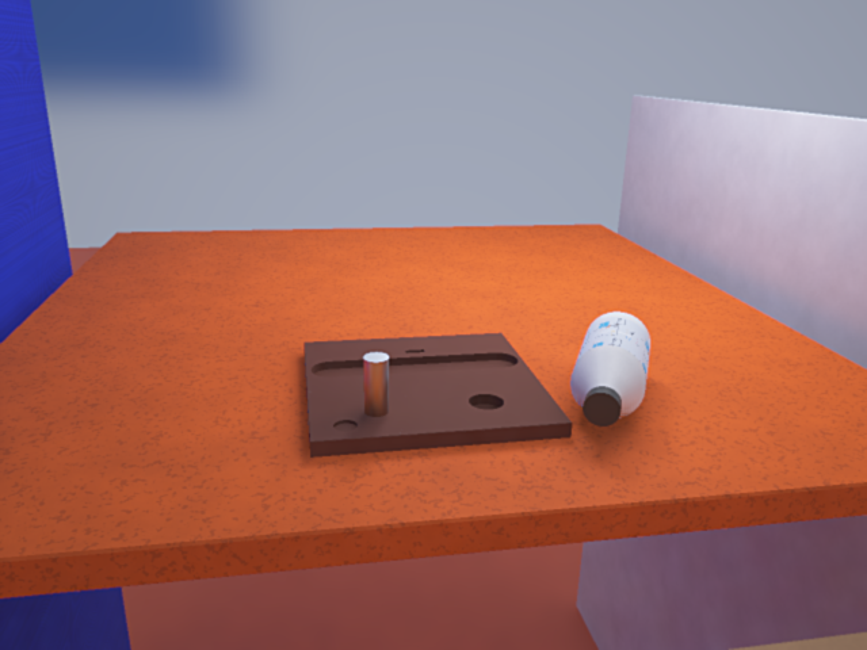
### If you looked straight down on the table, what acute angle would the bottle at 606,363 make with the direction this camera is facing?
18°

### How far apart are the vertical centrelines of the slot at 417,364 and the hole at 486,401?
100 mm

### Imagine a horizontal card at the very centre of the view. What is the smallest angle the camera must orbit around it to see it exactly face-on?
70°

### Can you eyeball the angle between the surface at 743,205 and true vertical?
0°

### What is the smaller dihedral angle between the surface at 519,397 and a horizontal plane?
0°

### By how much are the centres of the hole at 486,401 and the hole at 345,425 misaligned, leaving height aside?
126 mm

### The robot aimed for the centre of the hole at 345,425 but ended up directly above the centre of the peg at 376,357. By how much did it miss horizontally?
34 mm

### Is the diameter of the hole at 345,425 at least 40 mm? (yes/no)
No

